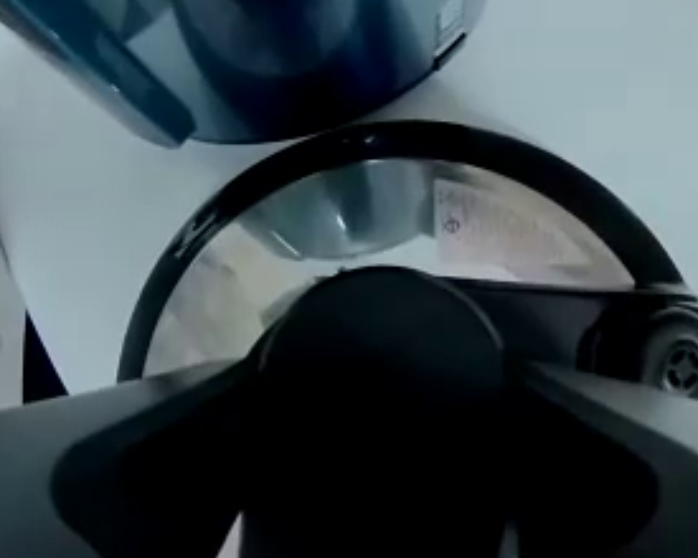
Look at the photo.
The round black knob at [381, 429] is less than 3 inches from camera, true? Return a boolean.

false

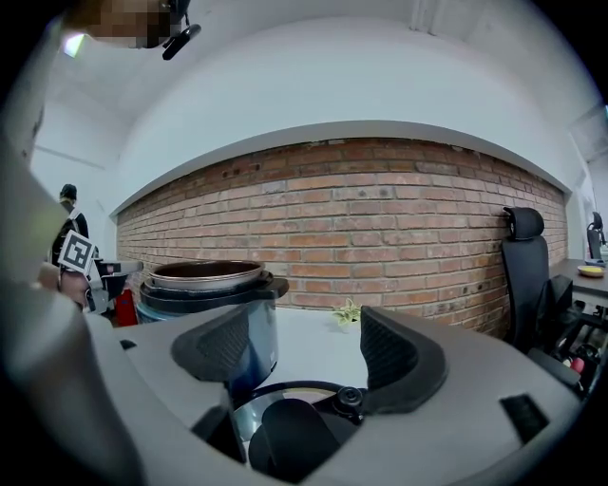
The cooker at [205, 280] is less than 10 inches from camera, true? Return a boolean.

true

